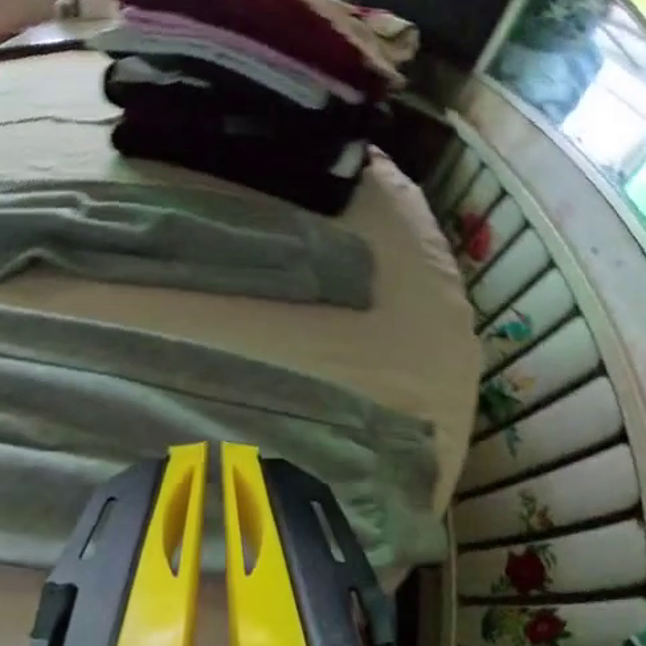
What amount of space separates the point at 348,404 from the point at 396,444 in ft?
0.186

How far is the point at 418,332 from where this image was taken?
19.19 inches

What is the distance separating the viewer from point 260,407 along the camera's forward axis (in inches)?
11.80

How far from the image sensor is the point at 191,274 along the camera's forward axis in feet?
1.245

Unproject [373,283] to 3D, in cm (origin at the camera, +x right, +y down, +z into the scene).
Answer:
(6.7, -5.2, 50.7)

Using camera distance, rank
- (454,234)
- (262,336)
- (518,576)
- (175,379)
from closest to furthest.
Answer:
1. (175,379)
2. (262,336)
3. (518,576)
4. (454,234)

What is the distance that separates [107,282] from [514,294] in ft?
3.136

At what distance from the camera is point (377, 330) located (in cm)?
45.4

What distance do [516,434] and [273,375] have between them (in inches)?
30.65

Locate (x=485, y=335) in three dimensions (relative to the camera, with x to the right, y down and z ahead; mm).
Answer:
(454, 11, 1037)

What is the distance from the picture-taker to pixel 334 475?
0.291 metres

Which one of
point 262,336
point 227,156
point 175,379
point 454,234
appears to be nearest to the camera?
point 175,379

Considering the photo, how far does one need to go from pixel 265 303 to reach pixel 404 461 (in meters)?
0.214

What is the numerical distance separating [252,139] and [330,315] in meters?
0.272

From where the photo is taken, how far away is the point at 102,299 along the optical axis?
32.7 cm

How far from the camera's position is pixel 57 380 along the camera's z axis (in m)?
0.234

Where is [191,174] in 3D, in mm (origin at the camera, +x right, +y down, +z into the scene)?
(-172, -224, 512)

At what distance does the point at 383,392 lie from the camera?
0.399 metres

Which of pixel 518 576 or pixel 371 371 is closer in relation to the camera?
pixel 371 371

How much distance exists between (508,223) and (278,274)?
0.872 metres

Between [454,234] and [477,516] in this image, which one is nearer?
[477,516]

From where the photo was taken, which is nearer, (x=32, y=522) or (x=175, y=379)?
(x=32, y=522)

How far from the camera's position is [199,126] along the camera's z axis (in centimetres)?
47.9
